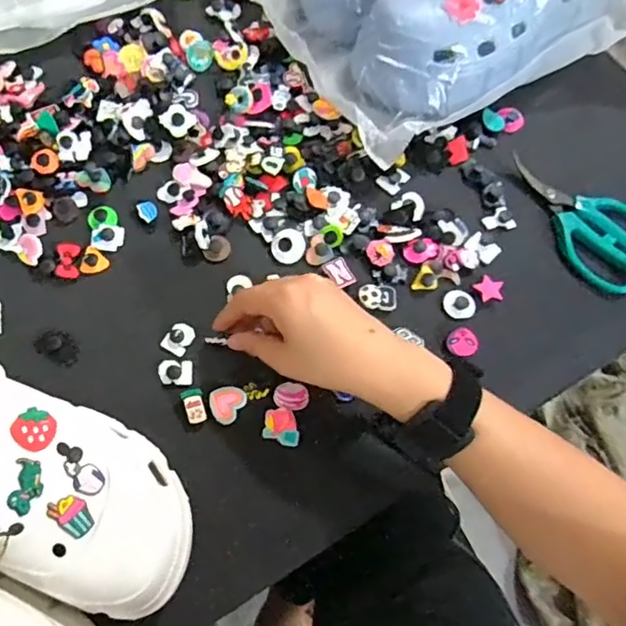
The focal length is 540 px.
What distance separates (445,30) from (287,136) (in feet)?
0.475

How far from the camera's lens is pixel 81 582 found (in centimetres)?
27.3

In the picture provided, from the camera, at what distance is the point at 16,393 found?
0.980ft

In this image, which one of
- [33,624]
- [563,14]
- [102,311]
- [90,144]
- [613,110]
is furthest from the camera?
[613,110]

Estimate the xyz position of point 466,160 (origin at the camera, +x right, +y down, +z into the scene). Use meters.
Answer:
(0.131, -0.132, 0.534)

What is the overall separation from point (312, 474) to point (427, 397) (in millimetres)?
106

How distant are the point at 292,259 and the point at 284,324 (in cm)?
11.1

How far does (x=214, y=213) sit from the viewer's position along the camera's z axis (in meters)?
0.465

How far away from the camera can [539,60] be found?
21.78 inches

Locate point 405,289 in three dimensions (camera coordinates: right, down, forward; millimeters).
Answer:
(72, -16, 472)

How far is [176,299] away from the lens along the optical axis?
1.431 ft

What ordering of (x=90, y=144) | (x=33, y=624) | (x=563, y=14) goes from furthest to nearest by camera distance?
(x=563, y=14), (x=90, y=144), (x=33, y=624)

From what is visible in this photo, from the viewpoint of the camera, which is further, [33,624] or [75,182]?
[75,182]

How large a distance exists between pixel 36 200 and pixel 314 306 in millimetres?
262

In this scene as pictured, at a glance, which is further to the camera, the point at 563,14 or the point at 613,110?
the point at 613,110

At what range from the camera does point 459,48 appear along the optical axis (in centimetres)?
48.9

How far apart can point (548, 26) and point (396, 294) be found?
0.873 ft

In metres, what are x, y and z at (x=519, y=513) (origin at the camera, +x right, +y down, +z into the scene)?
(0.129, 0.131, 0.360)

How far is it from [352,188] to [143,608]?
1.237 feet

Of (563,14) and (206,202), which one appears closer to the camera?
(206,202)

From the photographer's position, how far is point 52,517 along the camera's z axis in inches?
11.05

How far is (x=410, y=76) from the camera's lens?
19.21 inches

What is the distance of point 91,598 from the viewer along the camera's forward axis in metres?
0.273
